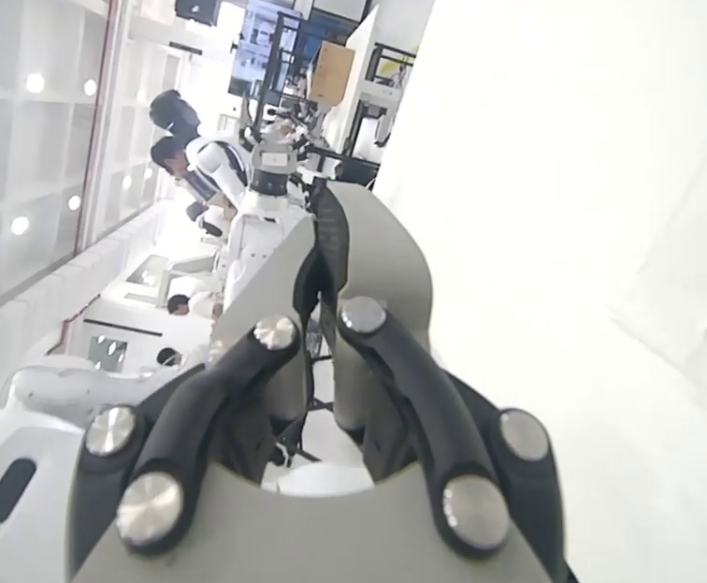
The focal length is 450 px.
Query: State how much farther from the camera the surface at x=149, y=322 is than the surface at x=79, y=17. Roughly is fine.
Result: 1.3 metres
Query: Compute the depth of the surface at x=92, y=157 in camera coordinates. Roughly is fine.
Result: 4.7 metres
Query: Depth reading at the surface at x=26, y=226? Roughly is fine.
Result: 4.2 metres
Query: Say how far the surface at x=79, y=17 is from the surface at x=92, y=157. Roughly is fine.
Result: 1.6 metres
